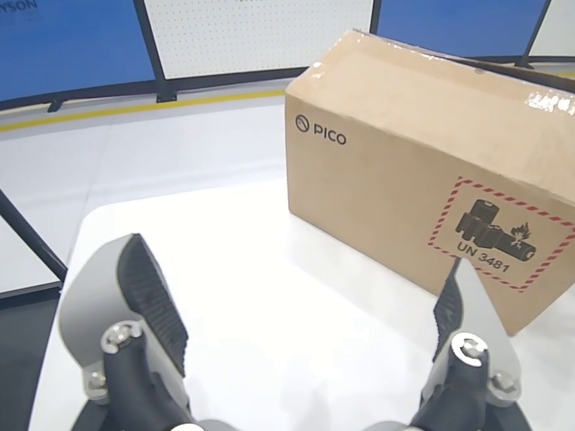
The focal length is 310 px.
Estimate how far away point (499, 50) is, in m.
2.41
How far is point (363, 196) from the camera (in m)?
0.33
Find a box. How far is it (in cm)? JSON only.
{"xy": [422, 158], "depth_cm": 25.9}
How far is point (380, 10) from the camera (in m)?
2.04
